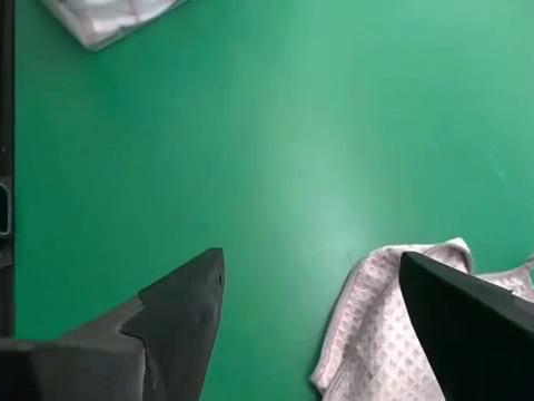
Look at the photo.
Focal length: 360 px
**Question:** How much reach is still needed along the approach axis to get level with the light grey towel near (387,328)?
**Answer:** 10.1 centimetres

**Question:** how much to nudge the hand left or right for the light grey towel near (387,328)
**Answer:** right: 6.2 centimetres

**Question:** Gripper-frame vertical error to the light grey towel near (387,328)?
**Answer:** down: 10.7 centimetres

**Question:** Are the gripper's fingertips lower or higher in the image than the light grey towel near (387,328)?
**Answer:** higher

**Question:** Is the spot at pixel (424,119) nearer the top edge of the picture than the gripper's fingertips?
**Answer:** yes

